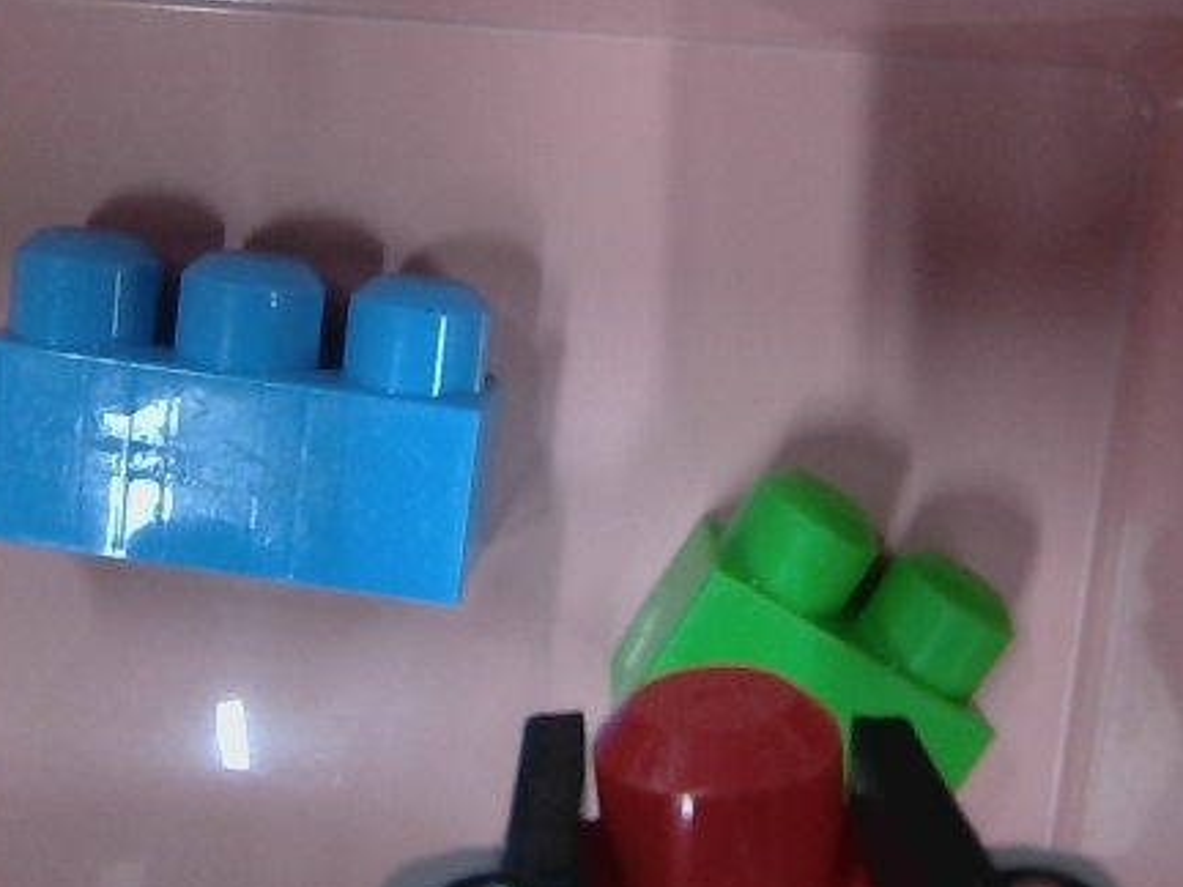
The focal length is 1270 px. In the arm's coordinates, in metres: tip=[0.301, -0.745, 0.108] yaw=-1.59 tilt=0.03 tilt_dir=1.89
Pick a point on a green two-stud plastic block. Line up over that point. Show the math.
Green two-stud plastic block: at (790, 592)
Where the gripper would land: (722, 795)
Gap right in the image: about 0.016 m
Gap up in the image: about 0.001 m
Image right, in the arm's axes = (cos(yaw), sin(yaw)) = (cos(-1.59), sin(-1.59)) = (-0.019, -1.000)
Image up, in the arm's axes = (-sin(yaw), cos(yaw)) = (1.000, -0.019)
Move = gap right * image right + gap up * image up = 0.016 * (-0.019, -1.000) + 0.001 * (1.000, -0.019) = (0.001, -0.016) m
Target = tip + move = (0.301, -0.745) + (0.001, -0.016) = (0.302, -0.761) m
Distance to move = sqrt(0.001^2 + (-0.016)^2) = 0.016 m
Lined up already (within 0.02 m)? 0.016 < 0.02, so yes
